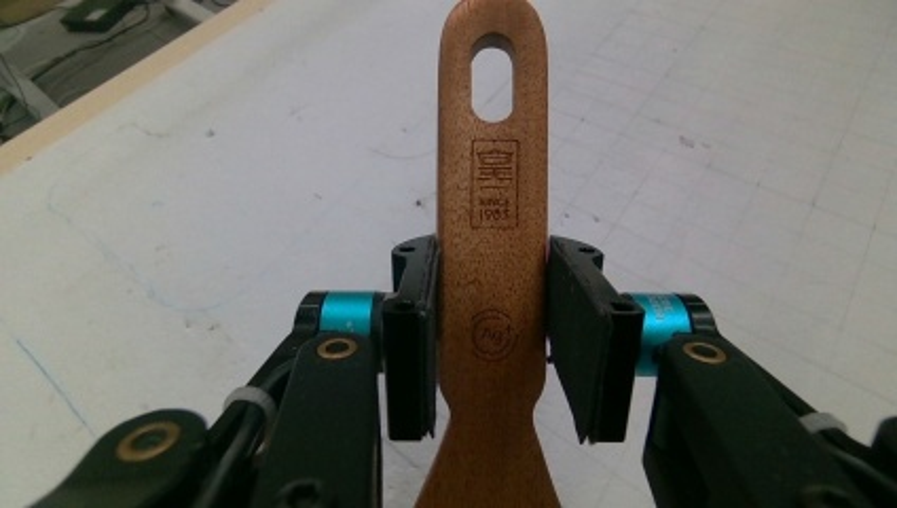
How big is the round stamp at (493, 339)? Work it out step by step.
Physical size ≈ 1.0 cm
Edges: (493, 310), (493, 360)
Size in pixels = 360 - 310 = 50 px
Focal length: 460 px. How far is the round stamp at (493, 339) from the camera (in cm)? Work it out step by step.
Depth = focal length * physical size / size in pixels = 460 * 1.0 / 50 = 9.2 cm
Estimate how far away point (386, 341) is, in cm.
7.2
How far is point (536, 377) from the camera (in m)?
0.093
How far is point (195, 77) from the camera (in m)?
0.331
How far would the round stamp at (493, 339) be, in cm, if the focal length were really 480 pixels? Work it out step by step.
Depth = focal length * physical size / size in pixels = 480 * 1.0 / 50 = 9.6 cm
